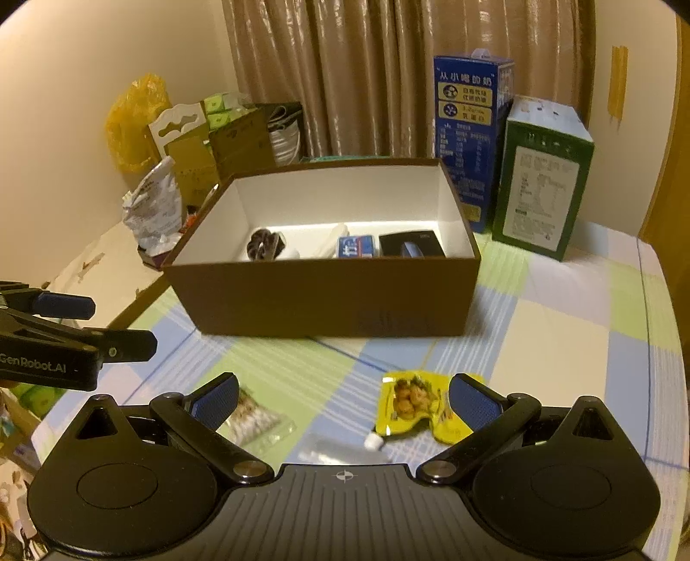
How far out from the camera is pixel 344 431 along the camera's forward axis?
290 millimetres

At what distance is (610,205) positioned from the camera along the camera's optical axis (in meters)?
0.96

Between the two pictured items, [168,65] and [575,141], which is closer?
[575,141]

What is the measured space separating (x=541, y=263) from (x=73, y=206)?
175.8cm

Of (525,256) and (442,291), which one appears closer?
(442,291)

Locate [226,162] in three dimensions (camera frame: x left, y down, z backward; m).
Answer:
(0.440, -0.506, -1.074)

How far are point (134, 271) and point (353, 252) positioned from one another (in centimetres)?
97.6

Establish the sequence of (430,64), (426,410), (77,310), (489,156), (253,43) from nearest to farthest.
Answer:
(77,310)
(426,410)
(489,156)
(430,64)
(253,43)

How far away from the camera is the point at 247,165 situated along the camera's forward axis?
119.9 centimetres

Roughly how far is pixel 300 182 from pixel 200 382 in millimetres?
328

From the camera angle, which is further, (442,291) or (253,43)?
(253,43)

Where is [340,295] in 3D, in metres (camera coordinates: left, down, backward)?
(0.004, -0.002, -0.318)

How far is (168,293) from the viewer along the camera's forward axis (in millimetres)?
463

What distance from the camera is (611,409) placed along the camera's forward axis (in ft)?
0.81

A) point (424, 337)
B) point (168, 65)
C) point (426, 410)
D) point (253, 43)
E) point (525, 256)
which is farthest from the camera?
point (253, 43)

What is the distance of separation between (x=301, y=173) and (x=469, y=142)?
0.837ft

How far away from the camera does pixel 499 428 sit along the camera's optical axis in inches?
2.77

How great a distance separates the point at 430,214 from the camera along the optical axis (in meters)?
0.50

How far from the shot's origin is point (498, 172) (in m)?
0.41

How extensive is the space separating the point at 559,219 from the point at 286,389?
42.3 cm

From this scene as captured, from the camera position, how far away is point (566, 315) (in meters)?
0.34

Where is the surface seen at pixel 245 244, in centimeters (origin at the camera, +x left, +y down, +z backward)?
(16.7, -9.0, -52.2)

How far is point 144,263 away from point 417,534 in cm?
125.7
